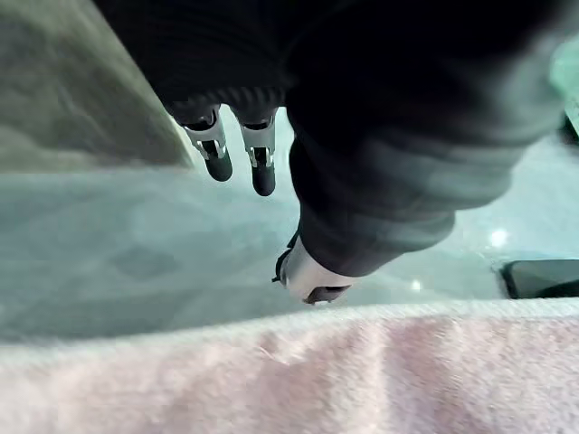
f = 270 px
Which one is farther, camera-wise: the surface at column 117, row 62 or the surface at column 308, row 243?
surface at column 117, row 62

Which one is farther, camera-wise: the surface at column 76, row 127 or the surface at column 344, row 231?
surface at column 76, row 127

How far does the surface at column 344, row 231 sit from the surface at column 450, row 211 in cm? Just the number.
2.7

how far away is the surface at column 366, row 245 from the camera in this shot
In cm, please. Just the number.
7.4

I need the actual distance from the surface at column 308, row 243 to the surface at column 366, row 245, not the on-screen one. In cm, please. Just the number.
2.1

